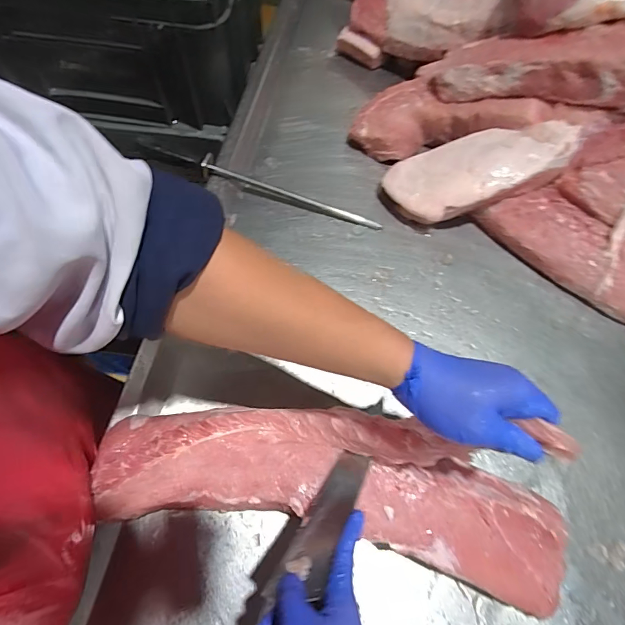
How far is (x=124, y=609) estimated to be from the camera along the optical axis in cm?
42.7

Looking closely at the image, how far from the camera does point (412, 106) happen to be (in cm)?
70.4

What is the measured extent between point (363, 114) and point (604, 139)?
37.8cm

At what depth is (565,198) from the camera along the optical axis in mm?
614

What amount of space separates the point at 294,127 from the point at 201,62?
199mm

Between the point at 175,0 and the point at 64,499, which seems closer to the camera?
the point at 64,499

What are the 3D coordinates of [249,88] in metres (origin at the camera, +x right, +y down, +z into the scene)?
(-0.118, -0.419, 0.754)

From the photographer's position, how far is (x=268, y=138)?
735 mm

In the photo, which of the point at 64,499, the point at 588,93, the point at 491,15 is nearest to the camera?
the point at 64,499

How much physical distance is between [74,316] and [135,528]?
0.314 metres

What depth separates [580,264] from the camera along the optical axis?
602 mm

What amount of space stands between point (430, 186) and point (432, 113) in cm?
16.4

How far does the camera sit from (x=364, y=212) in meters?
0.678

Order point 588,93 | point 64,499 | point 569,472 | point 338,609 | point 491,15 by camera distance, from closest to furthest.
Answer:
point 338,609 < point 64,499 < point 569,472 < point 588,93 < point 491,15

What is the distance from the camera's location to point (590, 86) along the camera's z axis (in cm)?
57.8

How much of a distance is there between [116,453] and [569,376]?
588 mm

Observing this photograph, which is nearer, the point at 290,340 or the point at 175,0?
the point at 290,340

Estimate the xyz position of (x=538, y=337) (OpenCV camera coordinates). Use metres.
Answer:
(0.334, 0.037, 0.593)

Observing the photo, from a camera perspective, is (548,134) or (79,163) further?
(548,134)

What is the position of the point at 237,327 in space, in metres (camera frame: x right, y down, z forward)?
(-0.058, 0.012, 0.308)

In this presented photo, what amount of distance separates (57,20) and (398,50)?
0.605 meters

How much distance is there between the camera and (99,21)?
25.61 inches

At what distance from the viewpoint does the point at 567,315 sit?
610mm
